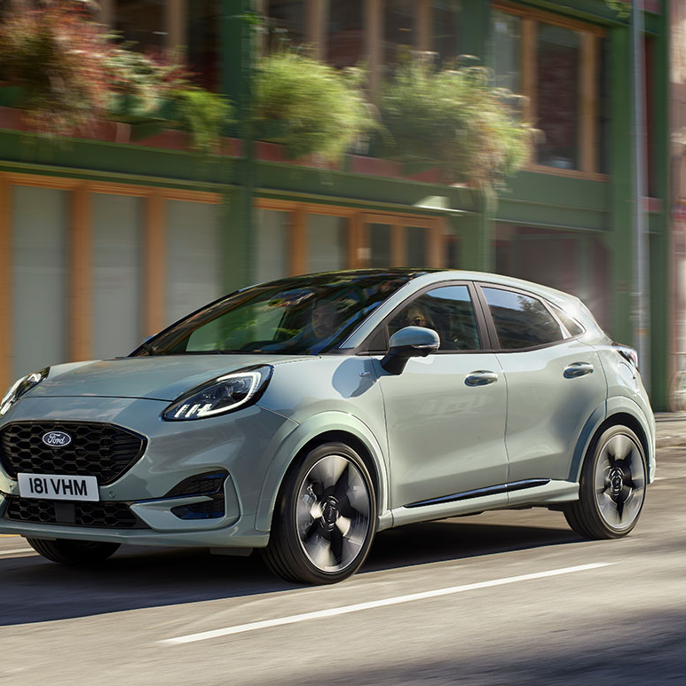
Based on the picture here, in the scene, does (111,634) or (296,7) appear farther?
(296,7)

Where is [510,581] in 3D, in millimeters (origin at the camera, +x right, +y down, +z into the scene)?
(856, 1219, 7074)

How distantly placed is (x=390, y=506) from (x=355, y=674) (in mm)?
2166

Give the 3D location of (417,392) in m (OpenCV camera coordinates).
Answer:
(0.39, 0.26, 7.32)

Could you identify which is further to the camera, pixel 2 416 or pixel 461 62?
pixel 461 62

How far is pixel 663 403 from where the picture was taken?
84.1 feet

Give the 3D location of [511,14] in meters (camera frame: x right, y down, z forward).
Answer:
(2.77, -5.40, 22.93)

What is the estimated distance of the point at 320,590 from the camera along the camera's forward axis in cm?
668

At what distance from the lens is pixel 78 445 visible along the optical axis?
6521 mm

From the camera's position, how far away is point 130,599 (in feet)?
21.5

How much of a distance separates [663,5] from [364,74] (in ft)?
29.4

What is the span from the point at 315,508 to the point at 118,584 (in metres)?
1.13

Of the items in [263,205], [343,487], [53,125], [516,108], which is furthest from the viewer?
[516,108]

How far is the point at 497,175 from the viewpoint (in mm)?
20250

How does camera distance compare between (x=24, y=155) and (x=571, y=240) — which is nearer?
(x=24, y=155)

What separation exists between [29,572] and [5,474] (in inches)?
31.5

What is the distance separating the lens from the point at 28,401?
22.5ft

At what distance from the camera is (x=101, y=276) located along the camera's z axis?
16.9 m

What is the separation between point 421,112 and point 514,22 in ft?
15.4

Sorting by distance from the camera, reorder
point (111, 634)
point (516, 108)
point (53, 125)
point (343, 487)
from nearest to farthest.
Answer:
point (111, 634), point (343, 487), point (53, 125), point (516, 108)

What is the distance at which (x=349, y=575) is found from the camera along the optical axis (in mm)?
6921

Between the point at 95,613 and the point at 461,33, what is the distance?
16.9m

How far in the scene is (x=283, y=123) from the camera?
57.9ft
